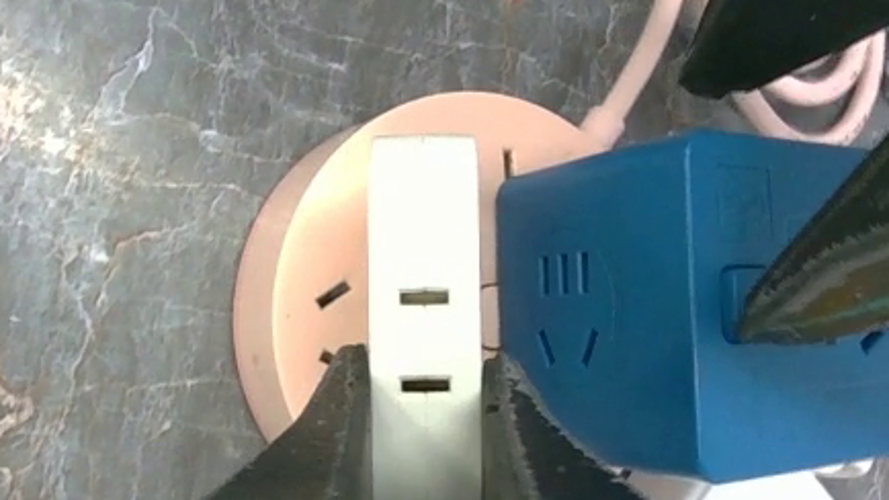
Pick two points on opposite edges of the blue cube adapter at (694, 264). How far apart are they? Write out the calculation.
Actual span ≈ 5.7 cm
Endpoints: (670, 137), (736, 479)
Span in pixels = √((736 - 670)² + (479 - 137)²) = 348 px
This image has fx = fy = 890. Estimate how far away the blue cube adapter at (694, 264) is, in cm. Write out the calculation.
Distance from the camera = focal length · actual span / span in pixels = 890 · 5.7 / 348 = 14.6 cm
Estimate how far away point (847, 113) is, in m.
0.289
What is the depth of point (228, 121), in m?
0.199
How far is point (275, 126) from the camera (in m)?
0.204
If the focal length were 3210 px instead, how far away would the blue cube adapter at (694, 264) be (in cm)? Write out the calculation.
Distance from the camera = focal length · actual span / span in pixels = 3210 · 5.7 / 348 = 52.6 cm
